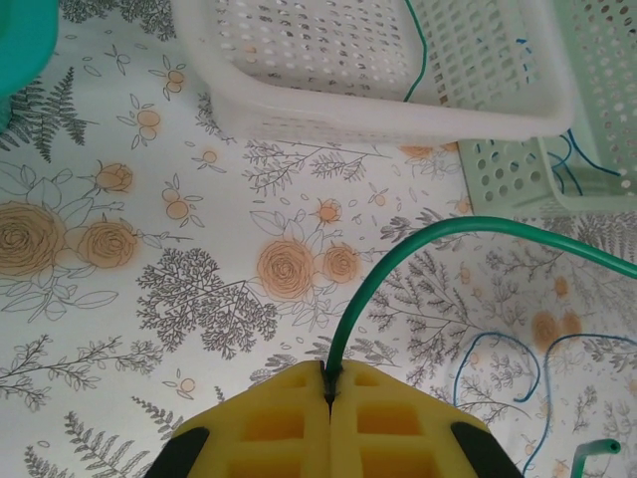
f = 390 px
[INFO] the point at (x=182, y=169) camera range: 242 millimeters.
[INFO] depth of the point at (x=204, y=440): 60 millimeters.
[INFO] depth at the point at (x=45, y=44): 126 millimeters.
[INFO] the point at (x=353, y=277) vs the point at (x=78, y=297) depth delta: 77 millimeters.
[INFO] closer to viewer the point at (x=150, y=43) vs the point at (x=34, y=108): The point at (x=34, y=108).
